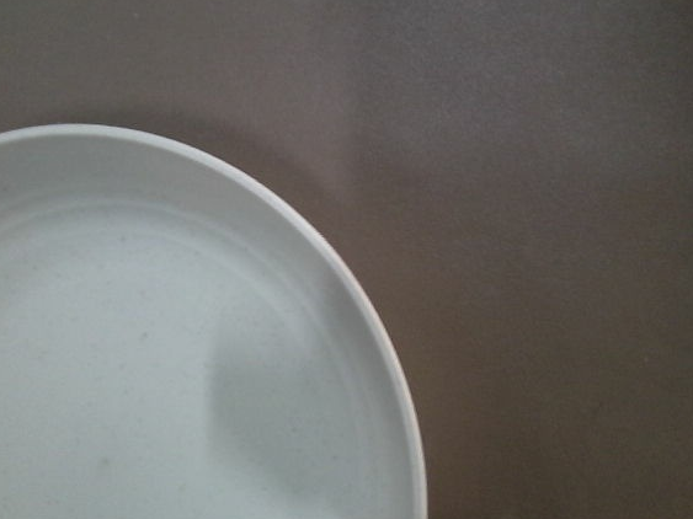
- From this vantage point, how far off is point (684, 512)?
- around 157 mm
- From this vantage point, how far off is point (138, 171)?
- around 165 mm
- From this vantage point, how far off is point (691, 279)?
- around 158 mm
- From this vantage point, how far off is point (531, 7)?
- around 166 mm
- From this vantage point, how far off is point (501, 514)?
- around 164 mm
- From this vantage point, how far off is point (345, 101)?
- around 174 mm
